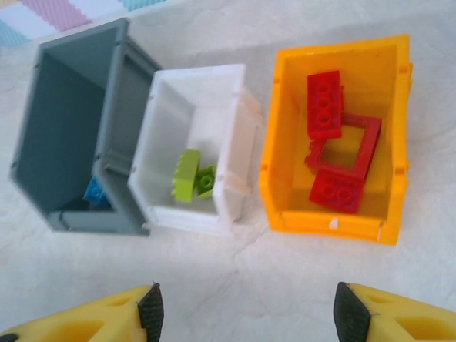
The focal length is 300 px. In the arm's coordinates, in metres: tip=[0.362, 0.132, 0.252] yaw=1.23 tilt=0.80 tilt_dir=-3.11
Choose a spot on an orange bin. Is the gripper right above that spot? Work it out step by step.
Orange bin: at (331, 216)
Going straight down, the gripper lands at: (330, 278)
Offset right in the picture ≈ 0.010 m
Offset up in the picture ≈ 0.056 m
Picture right, in the arm's axes = (cos(yaw), sin(yaw)) = (cos(1.23), sin(1.23)) = (0.334, 0.942)
Picture up, in the arm's axes = (-sin(yaw), cos(yaw)) = (-0.942, 0.334)
Move = offset right × picture right + offset up × picture up = 0.010 × (0.334, 0.942) + 0.056 × (-0.942, 0.334) = (-0.049, 0.028) m
Goal = tip + move = (0.362, 0.132) + (-0.049, 0.028) = (0.313, 0.160) m
Length of the move = √((-0.049)² + 0.028²) = 0.056 m
Lined up (within 0.02 m)? 0.056 ≥ 0.02, so no
